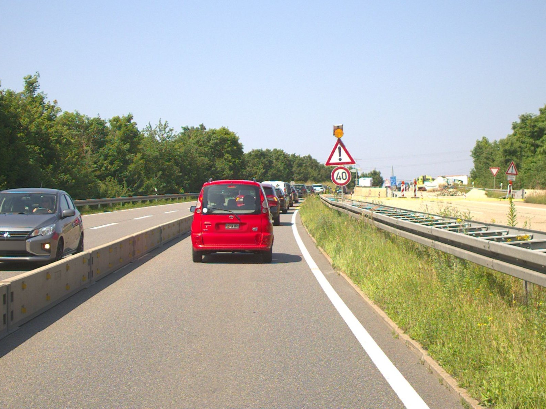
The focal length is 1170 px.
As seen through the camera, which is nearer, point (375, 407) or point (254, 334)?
point (375, 407)

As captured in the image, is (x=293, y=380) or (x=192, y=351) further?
(x=192, y=351)

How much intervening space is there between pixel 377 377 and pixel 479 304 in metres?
3.45

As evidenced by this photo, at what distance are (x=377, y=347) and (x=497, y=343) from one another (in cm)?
187

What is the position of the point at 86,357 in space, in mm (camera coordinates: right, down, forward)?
(-1681, 1370, 10545)

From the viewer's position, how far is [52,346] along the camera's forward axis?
11147 millimetres

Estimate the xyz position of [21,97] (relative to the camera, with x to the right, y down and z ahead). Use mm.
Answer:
(-13637, -5762, 63208)

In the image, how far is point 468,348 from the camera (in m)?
9.50

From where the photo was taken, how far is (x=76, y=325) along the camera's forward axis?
12.9 metres

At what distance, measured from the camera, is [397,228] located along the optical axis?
22233 millimetres

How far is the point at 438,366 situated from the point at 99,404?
2.96 meters

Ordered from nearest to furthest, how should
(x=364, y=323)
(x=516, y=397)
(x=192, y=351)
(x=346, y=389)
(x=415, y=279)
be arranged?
(x=516, y=397) → (x=346, y=389) → (x=192, y=351) → (x=364, y=323) → (x=415, y=279)

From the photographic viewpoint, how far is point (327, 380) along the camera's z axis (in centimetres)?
937

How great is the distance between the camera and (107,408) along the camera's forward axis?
8.12 metres

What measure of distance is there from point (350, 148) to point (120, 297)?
28.1 m

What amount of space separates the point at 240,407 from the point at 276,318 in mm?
5469

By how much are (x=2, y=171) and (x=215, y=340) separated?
42.0 m

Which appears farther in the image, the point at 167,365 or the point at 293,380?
the point at 167,365

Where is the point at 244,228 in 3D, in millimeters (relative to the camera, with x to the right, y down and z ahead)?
(-564, 457, 22783)

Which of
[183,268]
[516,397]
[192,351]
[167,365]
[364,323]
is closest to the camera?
[516,397]

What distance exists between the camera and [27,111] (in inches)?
2352

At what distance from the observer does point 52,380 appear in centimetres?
927

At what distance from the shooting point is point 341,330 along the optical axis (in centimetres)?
1245
